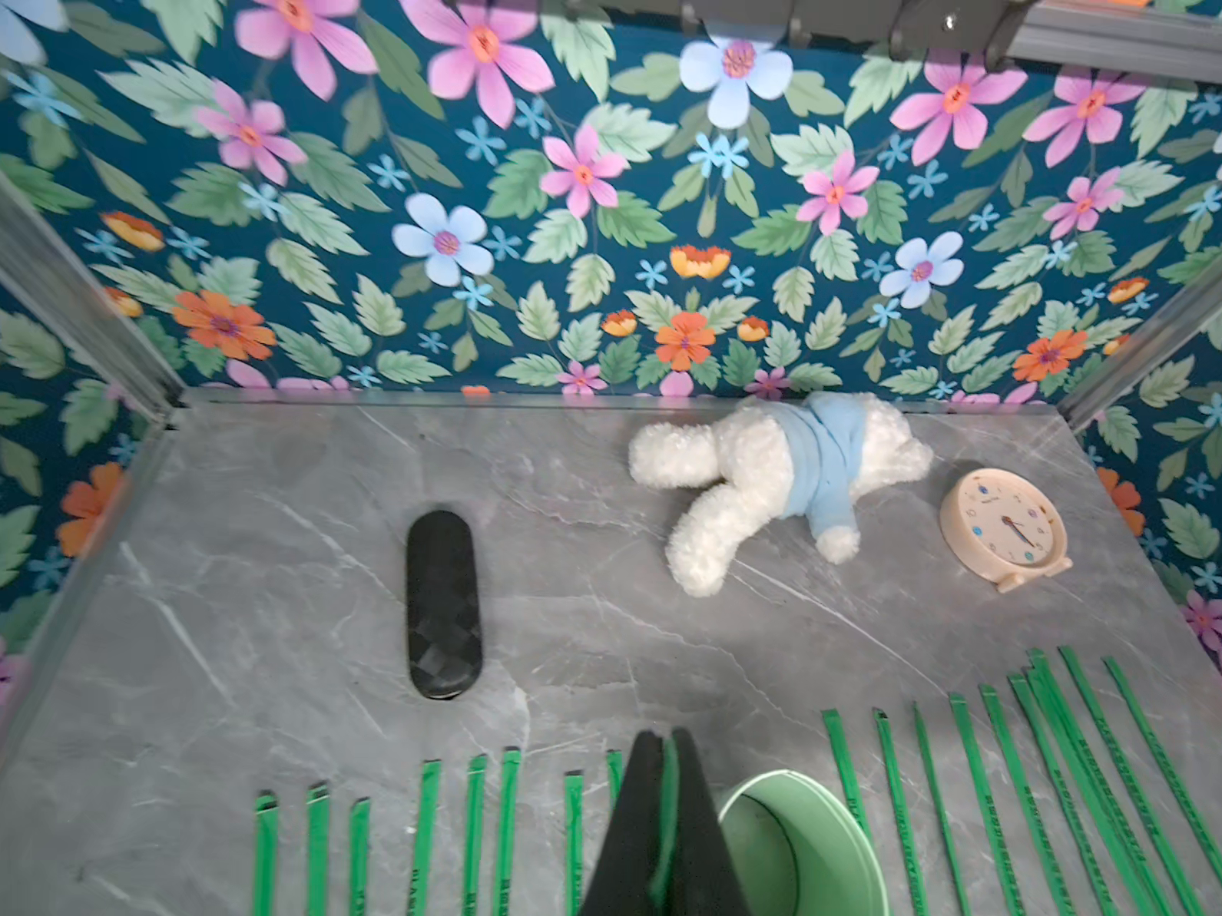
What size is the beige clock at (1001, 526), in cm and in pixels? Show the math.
Physical size ≈ 12.9 cm
Endpoints: (978, 470), (1025, 581)
Apparent size = sqrt((1025 - 978)^2 + (581 - 470)^2) = 121 px
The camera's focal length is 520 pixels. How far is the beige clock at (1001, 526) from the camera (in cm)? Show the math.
Distance = focal length * physical size / apparent size = 520 * 12.9 / 121 = 55.4 cm
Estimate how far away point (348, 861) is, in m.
0.379
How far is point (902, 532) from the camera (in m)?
0.593
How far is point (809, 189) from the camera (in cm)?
48.0
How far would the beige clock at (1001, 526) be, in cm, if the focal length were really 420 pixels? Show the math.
Distance = focal length * physical size / apparent size = 420 * 12.9 / 121 = 44.8 cm
